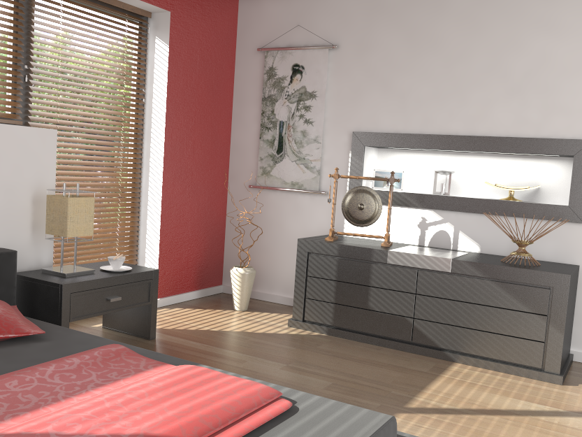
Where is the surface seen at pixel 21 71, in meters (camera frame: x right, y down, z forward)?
(-1.57, -0.85, 3.62)

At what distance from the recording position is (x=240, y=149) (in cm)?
506

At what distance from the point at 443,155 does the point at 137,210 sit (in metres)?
2.25

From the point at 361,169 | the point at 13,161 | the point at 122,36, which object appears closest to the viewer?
the point at 13,161

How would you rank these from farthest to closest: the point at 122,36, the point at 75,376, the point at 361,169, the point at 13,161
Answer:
the point at 361,169 → the point at 122,36 → the point at 13,161 → the point at 75,376

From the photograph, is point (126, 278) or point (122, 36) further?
point (122, 36)

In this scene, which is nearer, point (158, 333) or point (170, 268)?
point (158, 333)

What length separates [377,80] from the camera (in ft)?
14.6

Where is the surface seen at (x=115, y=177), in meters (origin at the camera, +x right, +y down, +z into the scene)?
(-1.23, -0.29, 4.37)

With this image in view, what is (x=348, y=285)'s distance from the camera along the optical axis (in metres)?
4.00

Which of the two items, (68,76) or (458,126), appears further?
(458,126)

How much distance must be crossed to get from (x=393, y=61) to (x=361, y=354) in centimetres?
206

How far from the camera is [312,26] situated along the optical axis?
4690mm

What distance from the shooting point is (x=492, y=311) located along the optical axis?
3549 mm

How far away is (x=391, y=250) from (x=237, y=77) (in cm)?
209

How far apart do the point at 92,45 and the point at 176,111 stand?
2.37 ft

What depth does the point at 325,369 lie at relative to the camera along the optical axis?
336 centimetres

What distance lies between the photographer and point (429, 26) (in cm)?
424

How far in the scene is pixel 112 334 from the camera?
3754mm

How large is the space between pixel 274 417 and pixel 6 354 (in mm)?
1121

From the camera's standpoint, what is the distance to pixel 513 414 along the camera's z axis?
113 inches

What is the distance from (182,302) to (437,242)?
1.96m

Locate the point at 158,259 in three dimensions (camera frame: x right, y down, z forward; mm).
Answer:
(-961, 299, 4491)
